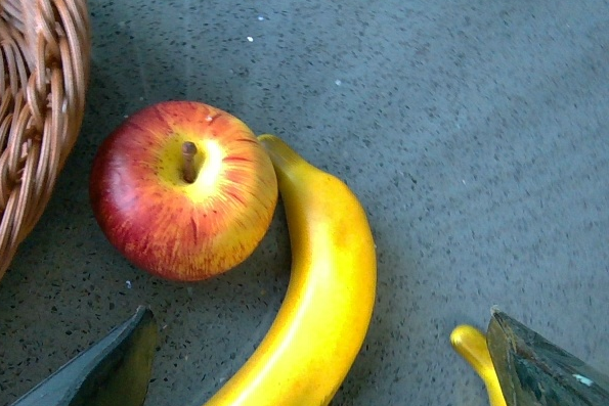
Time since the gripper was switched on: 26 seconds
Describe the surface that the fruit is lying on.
A dark grey, speckled surface

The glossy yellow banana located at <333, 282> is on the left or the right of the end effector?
right

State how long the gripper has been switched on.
The gripper has been switched on for 26 seconds.

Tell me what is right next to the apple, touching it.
A yellow banana is right next to the apple, touching it.

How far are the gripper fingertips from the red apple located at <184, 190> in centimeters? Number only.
7.3

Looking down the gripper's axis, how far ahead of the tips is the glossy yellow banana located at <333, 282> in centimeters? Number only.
6.3

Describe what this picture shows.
A red and yellow apple and a curved yellow banana lie on a speckled grey surface beside a brown wicker basket, with dark gripper fingers at the bottom edge and part of another yellow object near the right one.

